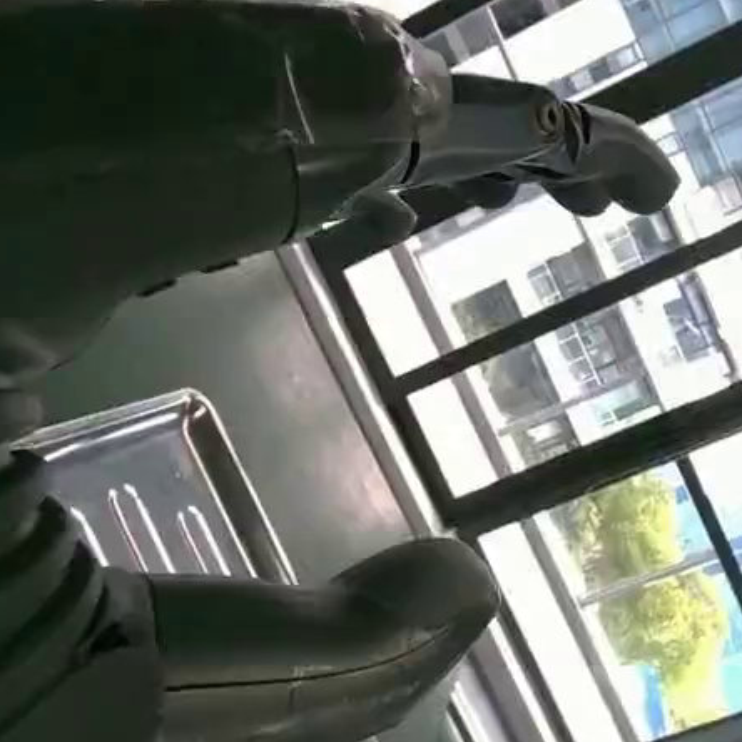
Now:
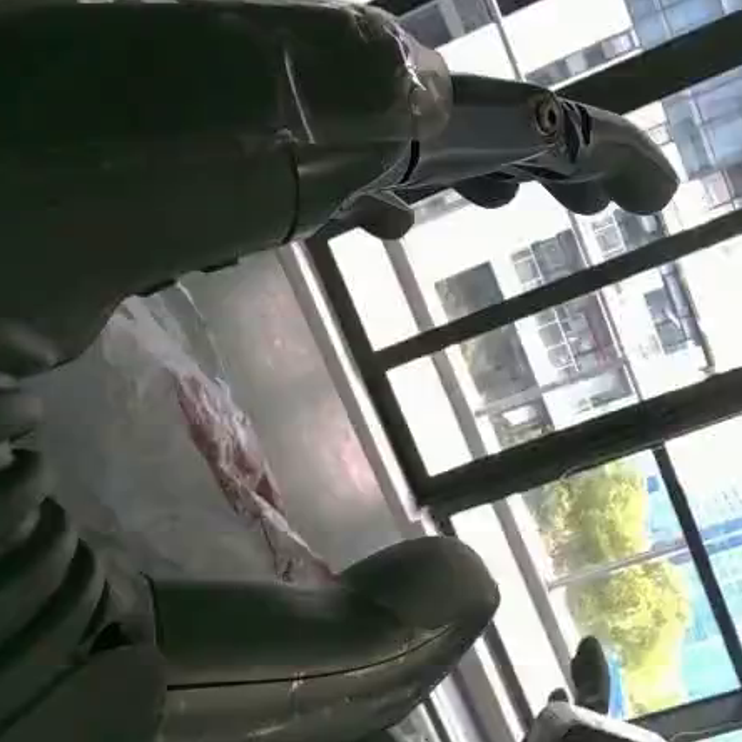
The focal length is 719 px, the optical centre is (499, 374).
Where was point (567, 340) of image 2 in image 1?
[587, 353]
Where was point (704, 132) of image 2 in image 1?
[713, 140]
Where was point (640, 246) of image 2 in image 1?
[656, 257]
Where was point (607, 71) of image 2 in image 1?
[612, 86]
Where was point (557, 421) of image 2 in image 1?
[581, 436]
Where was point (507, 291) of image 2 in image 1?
[525, 309]
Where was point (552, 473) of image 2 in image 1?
[579, 488]
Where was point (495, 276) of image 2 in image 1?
[512, 294]
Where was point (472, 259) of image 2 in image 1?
[488, 279]
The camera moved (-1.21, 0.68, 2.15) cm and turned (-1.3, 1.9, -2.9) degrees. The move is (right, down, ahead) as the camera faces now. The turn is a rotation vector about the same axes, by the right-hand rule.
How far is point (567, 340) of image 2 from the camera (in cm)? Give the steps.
Same point in image 1: (587, 353)
Lens distortion: small
Corrected for the turn = (587, 353) rotated by (1.3, -1.9, 2.9) degrees = (564, 341)
Shift in x = 564 - 567 = -3 px, too small to triangulate
Estimated depth ~ 272.2 cm
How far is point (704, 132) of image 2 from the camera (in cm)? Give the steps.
Same point in image 1: (713, 140)
Lens distortion: small
Corrected for the turn = (713, 140) rotated by (1.3, -1.9, 2.9) degrees = (701, 135)
Shift in x = 701 - 704 = -3 px, too small to triangulate
Estimated depth ~ 250.5 cm
